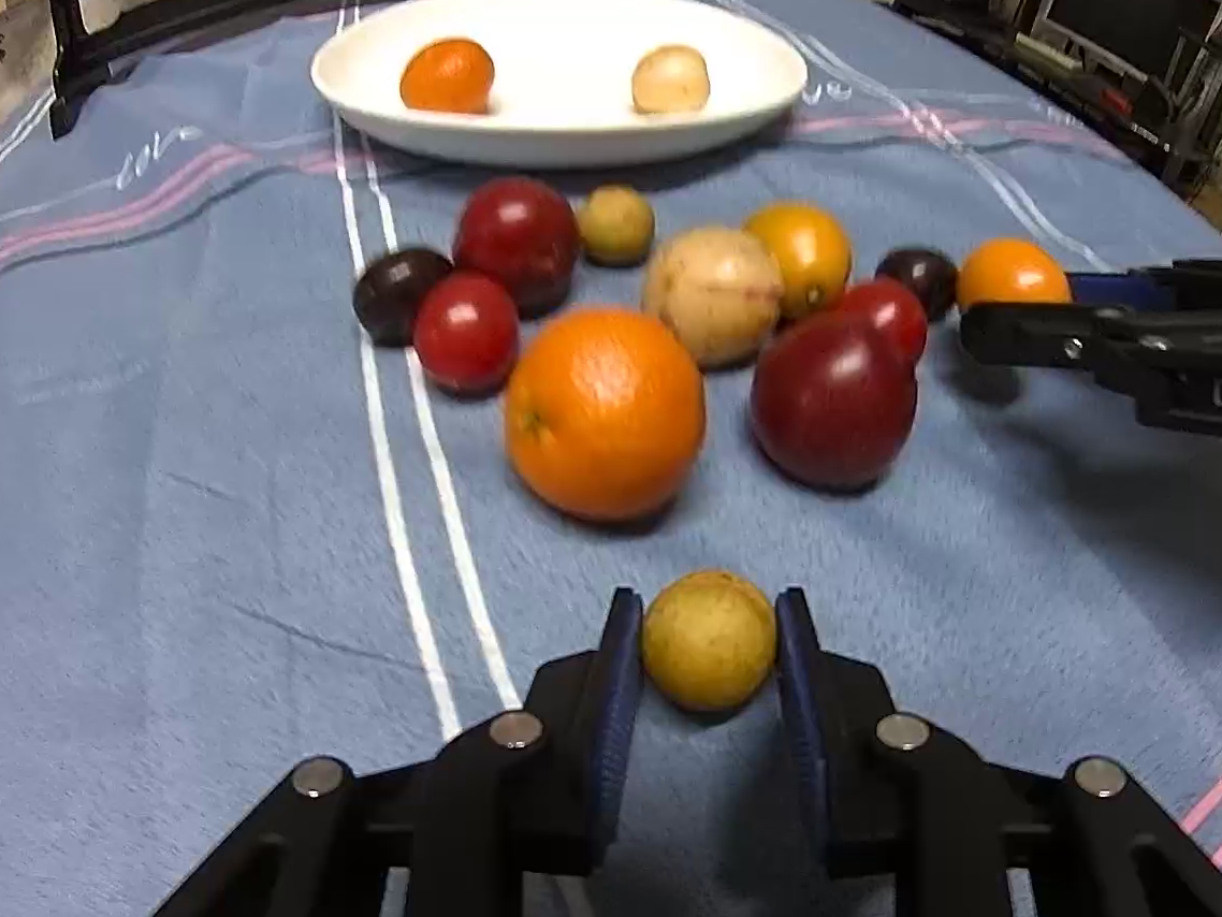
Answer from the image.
**Using screen coordinates where y increases downward, is the dy needed to move a cursor from the small yellow fruit @ (x=710, y=640) to the small orange fruit @ (x=447, y=76) positive or negative?
A: positive
B: negative**
B

**To move the view from the small orange fruit @ (x=447, y=76) over to the dark red fruit @ (x=833, y=402), should the camera pan left or right?
A: right
B: left**
A

**Would 'it's to the right of the small orange fruit @ (x=447, y=76)' be a correct hint for locating the pale round fruit @ (x=670, y=78) in this photo?
A: yes
B: no**
A

**To bring the camera into contact with one of the dark red fruit @ (x=833, y=402) or the small orange fruit @ (x=447, y=76), which needs more travel?
A: the dark red fruit
B: the small orange fruit**
B

